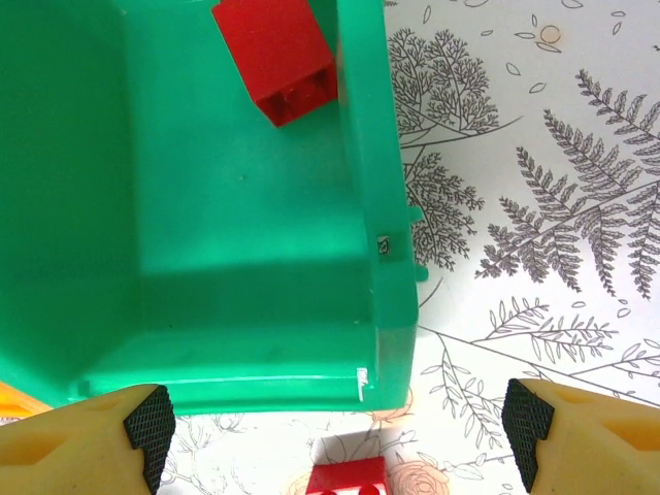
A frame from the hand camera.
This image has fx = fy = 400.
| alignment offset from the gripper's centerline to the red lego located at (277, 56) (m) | 0.020 to the left / 0.073 up |
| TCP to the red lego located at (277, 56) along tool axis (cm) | 8.3 |
